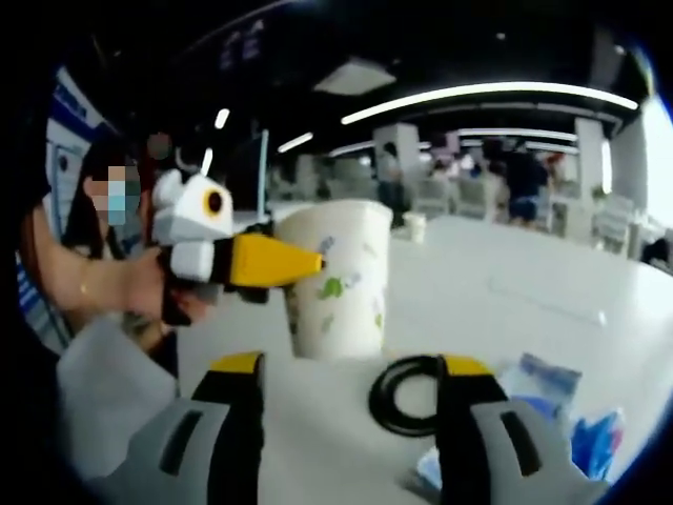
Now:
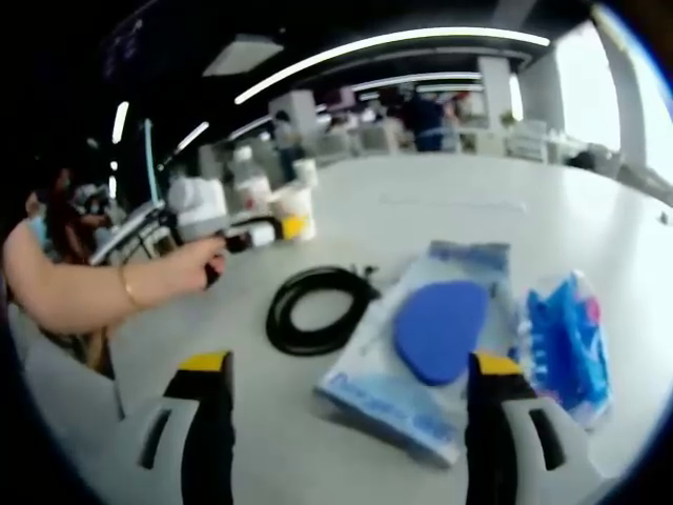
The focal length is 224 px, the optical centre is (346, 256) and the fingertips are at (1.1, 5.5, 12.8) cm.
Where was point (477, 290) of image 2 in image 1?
[545, 410]
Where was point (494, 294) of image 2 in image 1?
[556, 415]
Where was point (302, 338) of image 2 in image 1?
[401, 419]
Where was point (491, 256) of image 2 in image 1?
[566, 381]
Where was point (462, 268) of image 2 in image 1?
[540, 387]
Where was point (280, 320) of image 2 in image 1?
[384, 397]
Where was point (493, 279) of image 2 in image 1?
[560, 402]
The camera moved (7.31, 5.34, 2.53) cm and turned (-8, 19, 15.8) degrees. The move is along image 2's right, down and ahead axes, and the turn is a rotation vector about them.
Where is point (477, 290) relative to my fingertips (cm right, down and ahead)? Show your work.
Match in image 1: (545, 410)
Lens distortion: too large to triangulate
Depth ~ 18.3 cm
Right of the camera ~ 12.4 cm
Down from the camera ~ 3.2 cm
Offset = (right, down, depth) - fingertips = (12.4, 3.2, 18.3) - (1.1, 5.5, 12.8) = (11.3, -2.3, 5.5) cm
Between the fingers? no
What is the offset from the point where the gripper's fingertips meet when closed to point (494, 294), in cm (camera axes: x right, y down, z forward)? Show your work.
Match in image 1: (556, 415)
Lens distortion: too large to triangulate
Depth ~ 17.5 cm
Right of the camera ~ 14.0 cm
Down from the camera ~ 3.5 cm
Offset = (right, down, depth) - fingertips = (14.0, 3.5, 17.5) - (1.1, 5.5, 12.8) = (12.9, -2.0, 4.7) cm
Between the fingers? no
